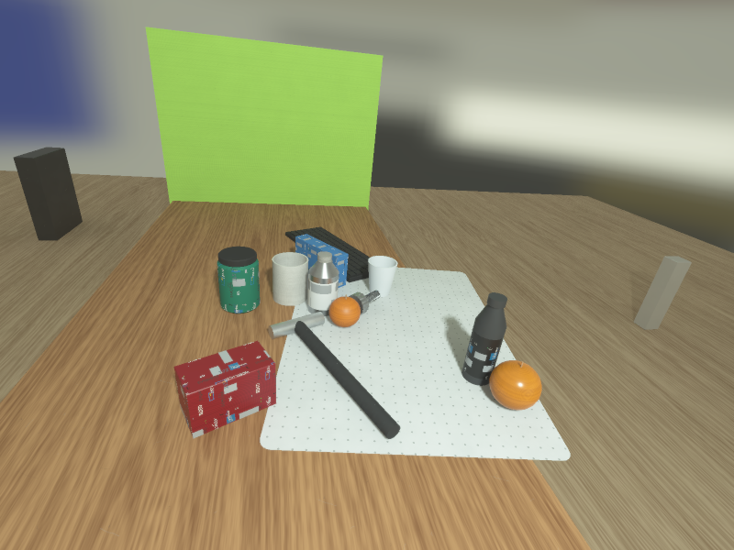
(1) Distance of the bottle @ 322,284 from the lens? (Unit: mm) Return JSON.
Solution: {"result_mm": 790}
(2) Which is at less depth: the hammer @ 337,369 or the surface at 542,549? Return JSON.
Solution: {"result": "surface at 542,549"}
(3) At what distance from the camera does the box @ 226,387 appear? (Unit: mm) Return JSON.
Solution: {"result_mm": 521}
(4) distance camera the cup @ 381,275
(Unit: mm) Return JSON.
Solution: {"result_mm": 889}
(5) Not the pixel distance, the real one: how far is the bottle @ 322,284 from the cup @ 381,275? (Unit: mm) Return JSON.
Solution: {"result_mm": 160}
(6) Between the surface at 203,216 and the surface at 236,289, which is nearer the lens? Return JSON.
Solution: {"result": "surface at 236,289"}
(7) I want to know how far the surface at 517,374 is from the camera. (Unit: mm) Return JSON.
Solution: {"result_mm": 599}
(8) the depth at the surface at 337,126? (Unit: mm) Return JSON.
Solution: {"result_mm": 1432}
